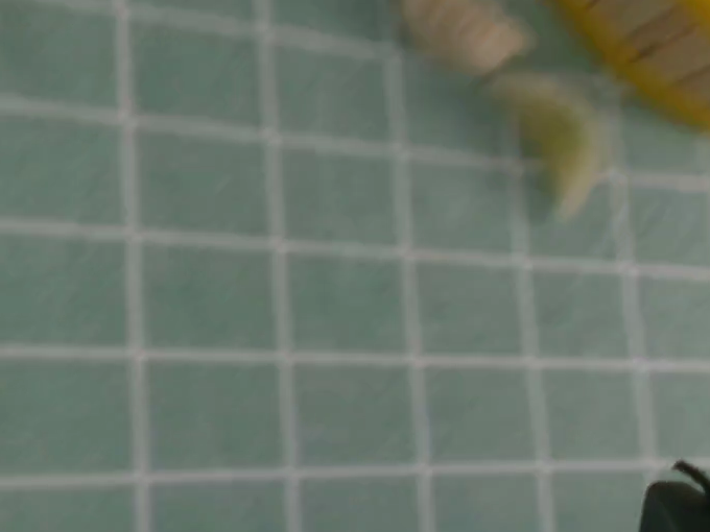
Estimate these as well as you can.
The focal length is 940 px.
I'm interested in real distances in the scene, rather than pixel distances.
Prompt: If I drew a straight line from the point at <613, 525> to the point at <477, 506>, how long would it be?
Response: ~6.3 cm

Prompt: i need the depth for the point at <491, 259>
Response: ~37.8 cm

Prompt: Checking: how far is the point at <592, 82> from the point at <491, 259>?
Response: ~10.3 cm

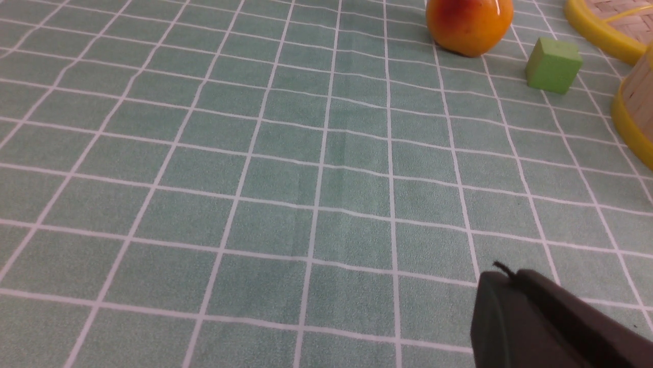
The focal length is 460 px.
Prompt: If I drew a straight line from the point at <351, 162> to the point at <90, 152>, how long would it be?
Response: ~16.7 cm

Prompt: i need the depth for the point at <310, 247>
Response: ~26.3 cm

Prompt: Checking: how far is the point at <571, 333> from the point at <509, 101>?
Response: ~34.7 cm

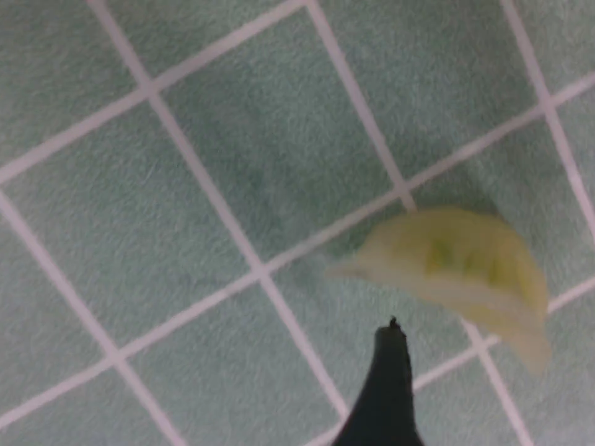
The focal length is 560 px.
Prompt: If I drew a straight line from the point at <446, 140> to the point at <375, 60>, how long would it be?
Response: ~2.6 cm

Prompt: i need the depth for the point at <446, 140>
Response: ~13.8 cm

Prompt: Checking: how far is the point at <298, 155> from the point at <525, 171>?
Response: ~5.9 cm

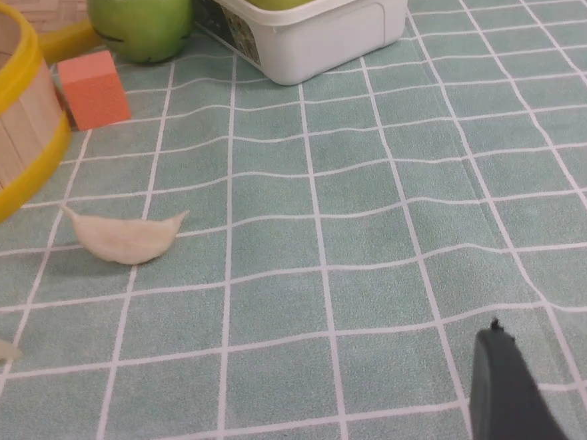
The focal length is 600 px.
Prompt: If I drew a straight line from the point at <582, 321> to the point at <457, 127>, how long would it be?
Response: ~15.8 cm

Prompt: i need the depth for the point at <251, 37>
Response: ~42.5 cm

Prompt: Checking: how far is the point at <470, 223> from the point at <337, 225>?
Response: ~6.9 cm

